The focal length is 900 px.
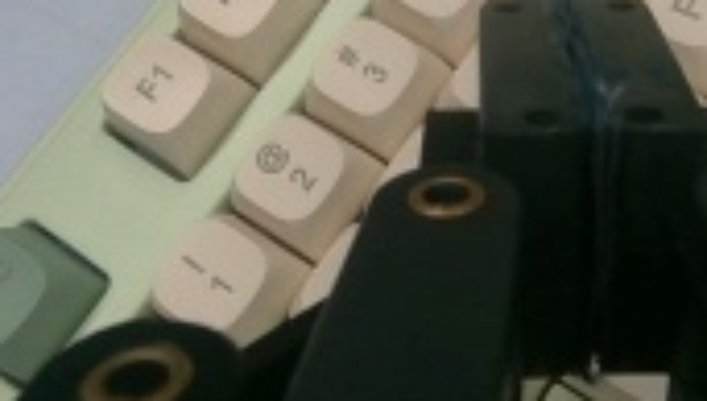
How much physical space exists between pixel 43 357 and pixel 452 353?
0.098 metres

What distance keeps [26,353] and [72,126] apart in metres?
0.038

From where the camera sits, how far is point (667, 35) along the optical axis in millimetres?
126

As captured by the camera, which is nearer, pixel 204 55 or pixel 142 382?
pixel 142 382

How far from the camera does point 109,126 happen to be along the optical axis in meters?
0.156

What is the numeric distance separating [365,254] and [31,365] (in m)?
0.089

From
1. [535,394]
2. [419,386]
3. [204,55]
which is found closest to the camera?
[419,386]

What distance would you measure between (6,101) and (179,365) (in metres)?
0.156

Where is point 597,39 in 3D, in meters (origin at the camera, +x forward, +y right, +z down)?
(0.090, 0.025, -0.017)

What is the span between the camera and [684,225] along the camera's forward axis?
75 mm

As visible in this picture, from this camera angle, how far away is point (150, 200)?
0.489ft

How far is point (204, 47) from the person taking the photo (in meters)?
0.151

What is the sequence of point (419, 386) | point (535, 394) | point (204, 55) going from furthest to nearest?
point (204, 55), point (535, 394), point (419, 386)

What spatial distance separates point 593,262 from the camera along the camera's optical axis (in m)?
0.083

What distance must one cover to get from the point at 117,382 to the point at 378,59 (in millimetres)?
80

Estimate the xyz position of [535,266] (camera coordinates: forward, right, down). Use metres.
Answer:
(0.083, 0.017, 0.006)

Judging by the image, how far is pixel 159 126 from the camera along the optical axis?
5.62 inches

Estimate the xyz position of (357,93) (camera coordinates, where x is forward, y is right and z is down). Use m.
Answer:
(0.136, 0.001, -0.016)

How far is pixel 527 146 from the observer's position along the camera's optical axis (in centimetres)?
8.0

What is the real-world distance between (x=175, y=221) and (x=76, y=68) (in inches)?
2.87

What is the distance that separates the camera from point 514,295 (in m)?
0.068

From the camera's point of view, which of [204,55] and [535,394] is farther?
[204,55]

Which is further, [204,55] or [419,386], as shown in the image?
[204,55]
